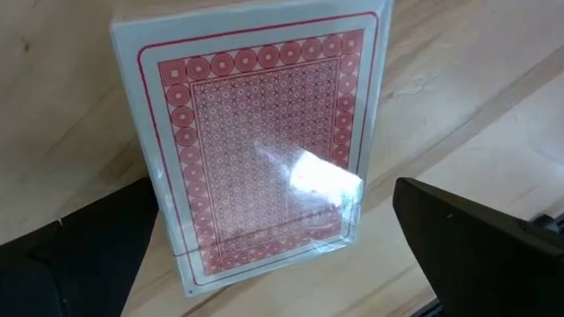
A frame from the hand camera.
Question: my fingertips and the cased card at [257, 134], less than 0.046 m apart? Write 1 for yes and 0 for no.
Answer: 1

